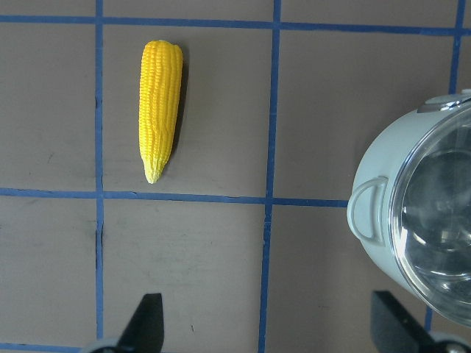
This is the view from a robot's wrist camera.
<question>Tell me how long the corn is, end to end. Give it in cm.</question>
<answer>18.3</answer>
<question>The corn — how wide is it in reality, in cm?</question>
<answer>5.1</answer>
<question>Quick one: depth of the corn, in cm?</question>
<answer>42.7</answer>
